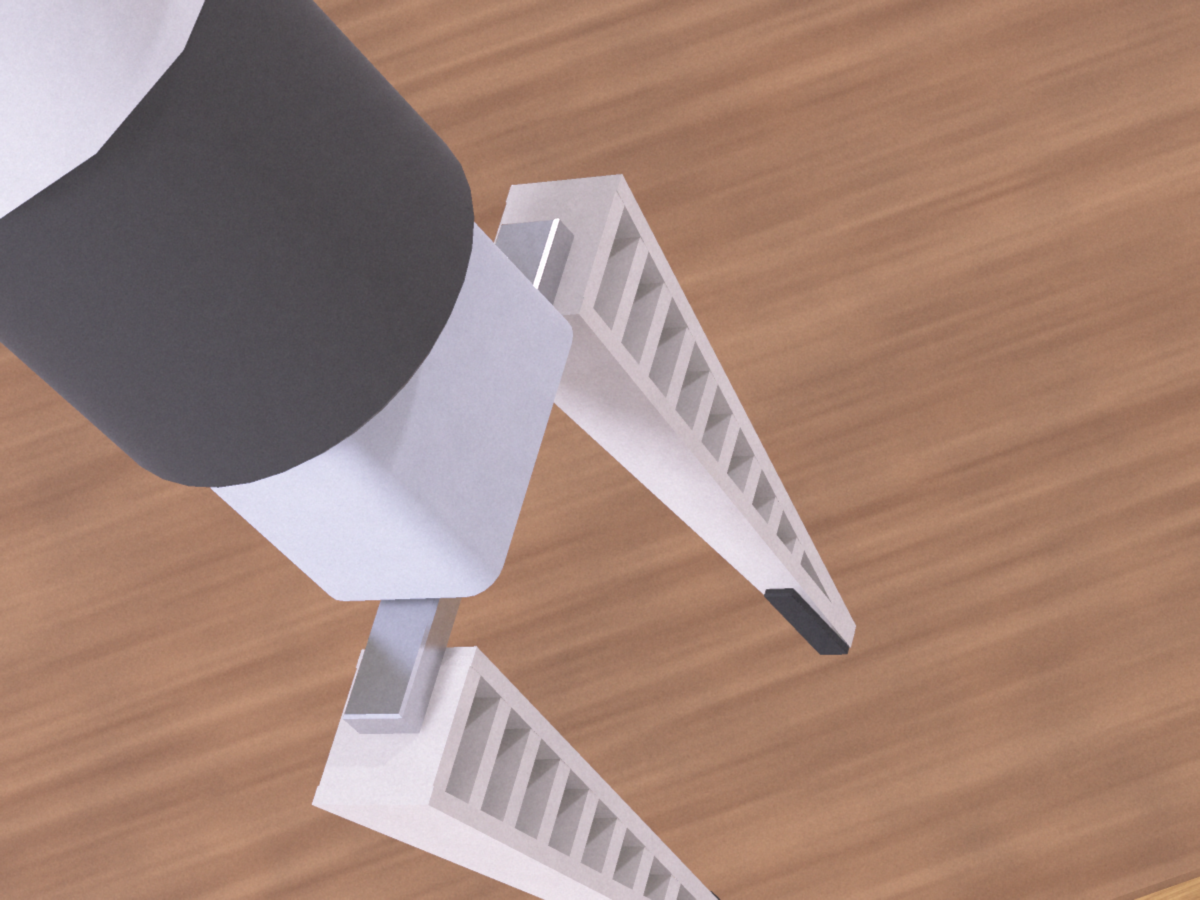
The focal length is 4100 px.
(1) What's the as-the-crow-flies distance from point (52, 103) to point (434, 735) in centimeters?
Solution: 14.0
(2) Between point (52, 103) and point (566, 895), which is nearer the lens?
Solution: point (52, 103)
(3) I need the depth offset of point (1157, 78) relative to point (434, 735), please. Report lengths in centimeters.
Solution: 41.3
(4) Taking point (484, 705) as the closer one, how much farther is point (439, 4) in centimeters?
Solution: 40.4
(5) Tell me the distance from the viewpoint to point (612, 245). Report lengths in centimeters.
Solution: 68.2
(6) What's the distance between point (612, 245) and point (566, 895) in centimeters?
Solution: 10.8
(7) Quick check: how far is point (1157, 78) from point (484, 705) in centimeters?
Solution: 45.2
